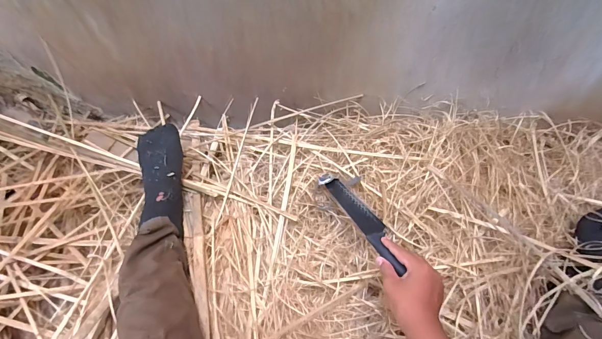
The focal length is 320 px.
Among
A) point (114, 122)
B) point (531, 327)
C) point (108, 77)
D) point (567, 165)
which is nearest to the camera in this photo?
point (531, 327)

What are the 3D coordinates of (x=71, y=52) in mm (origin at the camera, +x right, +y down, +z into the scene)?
(-576, -293, 804)

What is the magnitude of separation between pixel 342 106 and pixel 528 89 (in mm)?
404

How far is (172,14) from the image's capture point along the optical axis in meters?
0.685

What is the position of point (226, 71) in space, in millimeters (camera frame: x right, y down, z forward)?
(-185, -243, 795)

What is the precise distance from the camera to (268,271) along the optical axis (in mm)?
647

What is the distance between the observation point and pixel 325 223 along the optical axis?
71.6cm

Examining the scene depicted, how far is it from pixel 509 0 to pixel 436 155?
30.6 cm

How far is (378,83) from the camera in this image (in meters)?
0.752

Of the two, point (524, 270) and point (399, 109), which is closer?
point (524, 270)

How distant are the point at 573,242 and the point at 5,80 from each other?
1.471 metres

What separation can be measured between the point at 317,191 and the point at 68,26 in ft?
2.282

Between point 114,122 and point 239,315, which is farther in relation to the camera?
point 114,122

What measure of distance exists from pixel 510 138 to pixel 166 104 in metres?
0.903

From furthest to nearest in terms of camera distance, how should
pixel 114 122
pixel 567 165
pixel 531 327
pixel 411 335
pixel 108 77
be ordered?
pixel 114 122 → pixel 108 77 → pixel 567 165 → pixel 531 327 → pixel 411 335

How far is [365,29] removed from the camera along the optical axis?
2.166ft

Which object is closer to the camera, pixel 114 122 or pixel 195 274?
pixel 195 274

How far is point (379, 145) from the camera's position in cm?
75.6

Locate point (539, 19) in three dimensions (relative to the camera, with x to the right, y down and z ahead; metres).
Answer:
(0.434, -0.273, 0.583)

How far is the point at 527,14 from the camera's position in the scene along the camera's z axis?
579mm

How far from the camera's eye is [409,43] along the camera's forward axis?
66.3cm

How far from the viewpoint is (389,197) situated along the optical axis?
2.243ft

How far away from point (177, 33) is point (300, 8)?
29.1 centimetres
